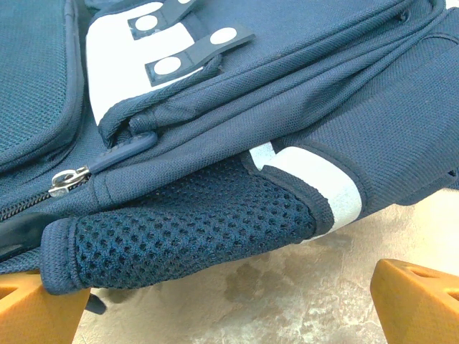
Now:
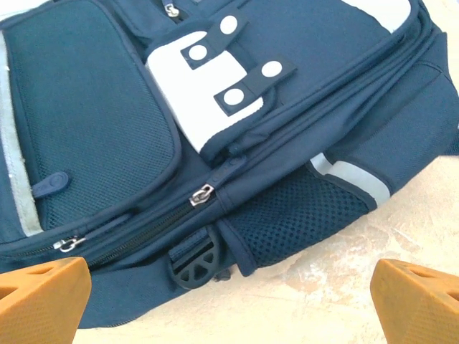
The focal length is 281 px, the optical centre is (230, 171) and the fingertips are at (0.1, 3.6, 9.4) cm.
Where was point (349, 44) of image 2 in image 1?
[331, 11]
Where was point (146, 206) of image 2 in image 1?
out of view
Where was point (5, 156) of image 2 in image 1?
out of view
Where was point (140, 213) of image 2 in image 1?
out of view
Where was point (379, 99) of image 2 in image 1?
[365, 82]
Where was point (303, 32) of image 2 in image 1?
[277, 4]
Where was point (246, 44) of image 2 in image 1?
[206, 17]
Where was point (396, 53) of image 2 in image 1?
[395, 29]
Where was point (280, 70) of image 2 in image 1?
[233, 37]
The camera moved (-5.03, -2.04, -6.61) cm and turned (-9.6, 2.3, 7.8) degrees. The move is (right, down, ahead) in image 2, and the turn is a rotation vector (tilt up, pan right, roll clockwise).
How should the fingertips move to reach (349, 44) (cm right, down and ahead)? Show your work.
Same point in image 1: (331, 11)
Lens distortion: small
With the camera's turn undone = (331, 11) rotated by (9.6, -2.3, -7.8) degrees = (302, -69)
Disparity in y = -69 - 44 = -113 px
Pixels from centre = -69 - 171 = -240 px
Depth = (focal length · move down - pixels from centre · move ahead) / disparity = (281 · (-2.04) - (-240) · (-6.61)) / (-113) = (-573.24 - 1586.4) / (-113) = -2159.64 / (-113) = 19.1 cm
Right of the camera = (x - centre x) · depth / focal length = (349 - 230) · 19.1 / 281 = 8.1 cm
Down from the camera = (y - centre y) · depth / focal length = (44 - 171) · 19.1 / 281 = -8.6 cm
From the fingertips = (right, down, depth) - fingertips = (8.1, -8.6, 19.1) - (0.1, 3.6, 9.4) = (8.0, -12.2, 9.7) cm
Is that point where the fingertips would close? no
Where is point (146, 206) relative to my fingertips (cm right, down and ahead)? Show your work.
Same point in image 1: out of view, so can't triangulate
Estimated depth ≈ 17.2 cm
Right of the camera = (x - centre x) · depth / focal length = (146 - 230) · 17.2 / 281 = -5.1 cm
Down from the camera = (y - centre y) · depth / focal length = (206 - 171) · 17.2 / 281 = 2.1 cm
From the fingertips = (right, down, depth) - fingertips = (-5.1, 2.1, 17.2) - (0.1, 3.6, 9.4) = (-5.2, -1.5, 7.8) cm
Is that point where the fingertips would close? no
